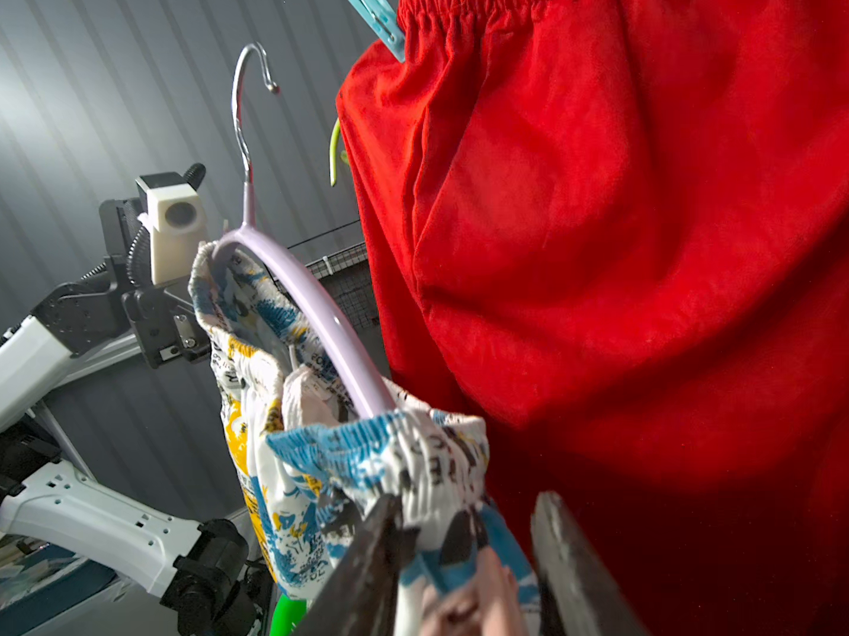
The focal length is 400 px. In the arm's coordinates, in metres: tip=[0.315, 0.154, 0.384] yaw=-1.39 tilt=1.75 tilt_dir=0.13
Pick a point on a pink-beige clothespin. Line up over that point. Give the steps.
Pink-beige clothespin: pixel (494, 591)
Going straight down, the gripper lands at: (475, 514)
Offset right in the image ≈ 0.004 m
Offset up in the image ≈ -0.019 m
Image right, in the arm's axes = (cos(yaw), sin(yaw)) = (cos(-1.39), sin(-1.39)) = (0.180, -0.984)
Image up, in the arm's axes = (-sin(yaw), cos(yaw)) = (0.984, 0.180)
Move = offset right × image right + offset up × image up = 0.004 × (0.180, -0.984) + (-0.019) × (0.984, 0.180) = (-0.018, -0.007) m
Goal = tip + move = (0.315, 0.154) + (-0.018, -0.007) = (0.297, 0.147) m
Distance to move = √((-0.018)² + (-0.007)²) = 0.019 m
Lined up before the move (within 0.02 m)? 0.019 < 0.02, so yes
